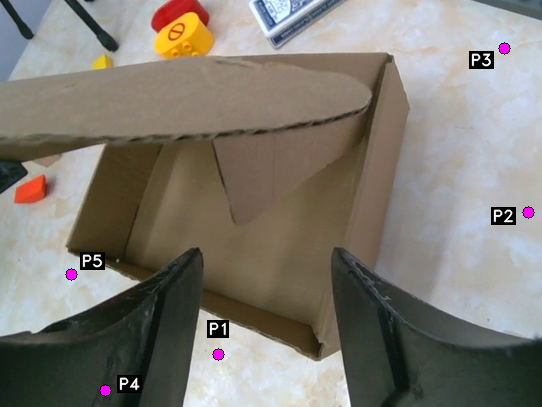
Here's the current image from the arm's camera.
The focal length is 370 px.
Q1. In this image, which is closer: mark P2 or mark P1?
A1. Looks like mark P2.

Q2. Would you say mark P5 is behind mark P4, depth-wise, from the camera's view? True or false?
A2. true

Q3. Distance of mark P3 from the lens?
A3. That's 10.7 inches.

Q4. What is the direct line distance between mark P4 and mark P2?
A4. About 10.2 inches.

